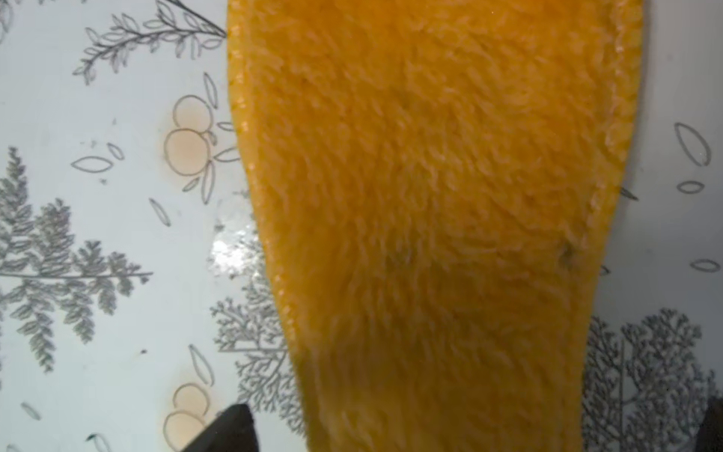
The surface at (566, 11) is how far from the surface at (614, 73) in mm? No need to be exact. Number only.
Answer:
14
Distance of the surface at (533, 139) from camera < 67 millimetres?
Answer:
no
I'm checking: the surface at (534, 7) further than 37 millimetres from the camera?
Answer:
yes
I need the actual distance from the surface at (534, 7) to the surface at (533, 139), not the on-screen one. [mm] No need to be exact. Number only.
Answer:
23
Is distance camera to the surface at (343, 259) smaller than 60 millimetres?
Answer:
no
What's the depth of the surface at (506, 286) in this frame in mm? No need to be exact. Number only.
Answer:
95
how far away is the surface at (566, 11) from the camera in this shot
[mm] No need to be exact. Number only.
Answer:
84
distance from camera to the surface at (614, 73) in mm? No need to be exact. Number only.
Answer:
84
